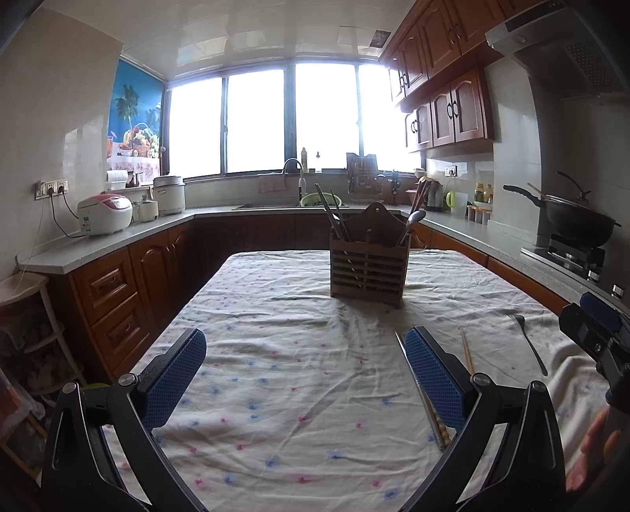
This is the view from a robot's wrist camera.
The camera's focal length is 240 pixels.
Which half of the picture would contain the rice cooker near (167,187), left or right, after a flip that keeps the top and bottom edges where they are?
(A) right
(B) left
(A)

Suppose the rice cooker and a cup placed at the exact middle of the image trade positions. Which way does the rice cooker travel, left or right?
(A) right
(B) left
(A)

